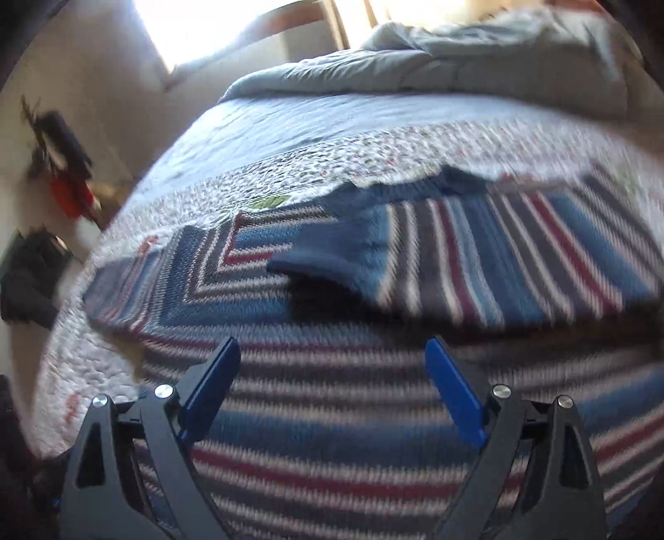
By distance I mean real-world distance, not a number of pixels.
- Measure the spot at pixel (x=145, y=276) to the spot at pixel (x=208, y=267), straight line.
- 13.6 centimeters
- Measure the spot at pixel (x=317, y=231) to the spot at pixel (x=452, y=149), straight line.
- 23.6 centimeters
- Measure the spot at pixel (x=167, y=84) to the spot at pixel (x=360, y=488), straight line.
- 241.8 centimeters
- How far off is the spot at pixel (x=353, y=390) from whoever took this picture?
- 14.7 centimeters
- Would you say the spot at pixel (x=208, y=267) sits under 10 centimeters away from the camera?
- Nope
